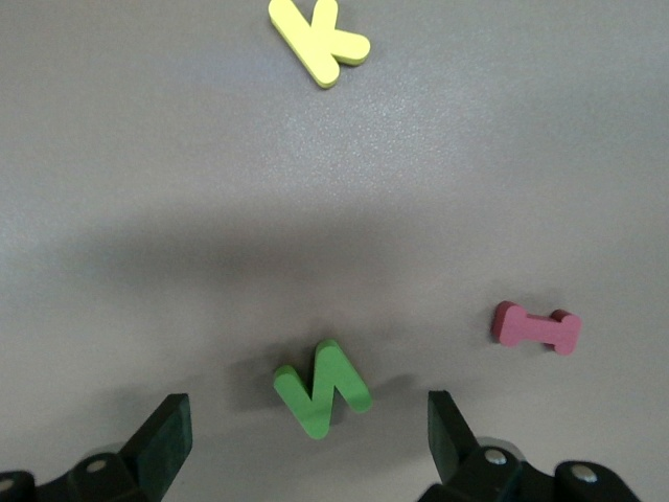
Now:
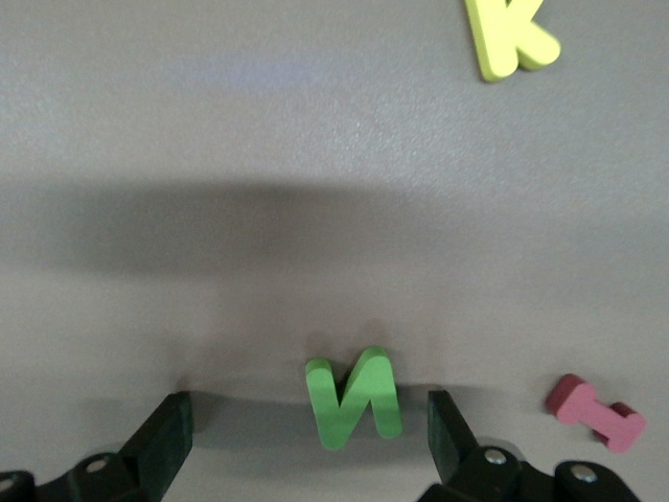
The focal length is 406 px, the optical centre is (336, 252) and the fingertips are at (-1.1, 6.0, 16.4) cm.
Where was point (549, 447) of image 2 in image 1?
[507, 373]
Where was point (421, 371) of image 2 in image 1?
[371, 345]
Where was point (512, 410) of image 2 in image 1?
[463, 351]
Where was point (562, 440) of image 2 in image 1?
[517, 363]
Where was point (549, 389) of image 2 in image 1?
[490, 321]
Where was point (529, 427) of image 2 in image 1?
[483, 362]
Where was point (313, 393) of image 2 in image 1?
[285, 395]
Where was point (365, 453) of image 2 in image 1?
[348, 430]
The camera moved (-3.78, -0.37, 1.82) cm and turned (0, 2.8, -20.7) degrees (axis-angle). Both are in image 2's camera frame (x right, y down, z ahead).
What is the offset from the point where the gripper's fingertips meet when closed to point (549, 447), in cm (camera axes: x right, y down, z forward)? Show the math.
Same point in image 1: (507, 373)
Lens distortion: small
With the camera's turn undone = (507, 373) rotated by (0, -2.8, 20.7) degrees = (432, 419)
Shift in x = 432 - 549 = -117 px
Pixels from centre = 432 - 336 = 96 px
Depth = (focal length * move right - pixels from centre * move ahead) / shift = (406 * (-3.78) - 96 * 1.82) / (-117) = (-1534.68 - 174.72) / (-117) = -1709.4 / (-117) = 14.6 cm
Right of the camera = (x - centre x) * depth / focal length = (549 - 336) * 14.6 / 406 = 7.7 cm
Down from the camera = (y - centre y) * depth / focal length = (447 - 252) * 14.6 / 406 = 7.0 cm
Offset = (right, down, depth) - fingertips = (7.7, 7.0, 14.6) - (-1.1, 6.0, 16.4) = (8.8, 1.0, -1.8) cm
Would closing now pinch that exact spot? no
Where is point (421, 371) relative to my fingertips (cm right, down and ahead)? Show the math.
Same point in image 1: (371, 345)
Lens distortion: small
With the camera's turn undone = (371, 345) rotated by (0, -2.8, 20.7) degrees = (316, 348)
Shift in x = 316 - 421 = -105 px
Pixels from centre = 316 - 336 = -20 px
Depth = (focal length * move right - pixels from centre * move ahead) / shift = (406 * (-3.78) - (-20) * 1.82) / (-105) = (-1534.68 - (-36.4)) / (-105) = -1498.28 / (-105) = 14.3 cm
Right of the camera = (x - centre x) * depth / focal length = (421 - 336) * 14.3 / 406 = 3.0 cm
Down from the camera = (y - centre y) * depth / focal length = (371 - 252) * 14.3 / 406 = 4.2 cm
Offset = (right, down, depth) - fingertips = (3.0, 4.2, 14.3) - (-1.1, 6.0, 16.4) = (4.1, -1.8, -2.1) cm
Would closing now pinch that exact spot? no
